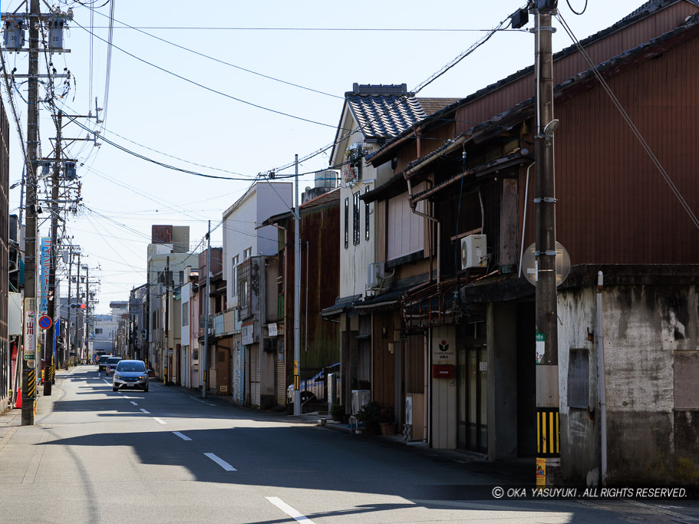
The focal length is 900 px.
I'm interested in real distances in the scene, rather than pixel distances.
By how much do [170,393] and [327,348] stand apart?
18.6 m

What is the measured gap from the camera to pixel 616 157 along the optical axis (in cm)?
1670

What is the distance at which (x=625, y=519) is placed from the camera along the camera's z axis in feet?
35.1

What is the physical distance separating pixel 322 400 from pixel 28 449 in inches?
807

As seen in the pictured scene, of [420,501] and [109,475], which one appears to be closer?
[420,501]

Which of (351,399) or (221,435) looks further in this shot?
(351,399)

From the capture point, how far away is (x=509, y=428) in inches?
694

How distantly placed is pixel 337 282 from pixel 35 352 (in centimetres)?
1401

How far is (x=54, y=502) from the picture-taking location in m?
11.2

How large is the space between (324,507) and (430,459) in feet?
26.2

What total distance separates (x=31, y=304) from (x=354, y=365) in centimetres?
1132

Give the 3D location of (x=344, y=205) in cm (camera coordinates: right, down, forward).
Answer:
(-18, -192, 3075)

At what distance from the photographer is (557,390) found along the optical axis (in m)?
12.9

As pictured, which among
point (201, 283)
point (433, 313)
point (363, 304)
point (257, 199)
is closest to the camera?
point (433, 313)

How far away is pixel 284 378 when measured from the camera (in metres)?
40.6

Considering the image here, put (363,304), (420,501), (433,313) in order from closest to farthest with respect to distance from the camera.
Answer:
(420,501) → (433,313) → (363,304)

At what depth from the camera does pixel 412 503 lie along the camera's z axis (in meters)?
11.5

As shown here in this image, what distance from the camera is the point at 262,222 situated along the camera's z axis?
1745 inches

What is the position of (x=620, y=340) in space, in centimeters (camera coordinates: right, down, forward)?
(405, 117, 1352)

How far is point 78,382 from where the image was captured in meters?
66.4

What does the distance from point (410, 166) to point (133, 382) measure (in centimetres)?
3428

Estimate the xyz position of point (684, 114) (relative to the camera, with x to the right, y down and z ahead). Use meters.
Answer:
(6.34, -2.79, 17.11)

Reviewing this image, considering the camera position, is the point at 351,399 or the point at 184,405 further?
the point at 184,405
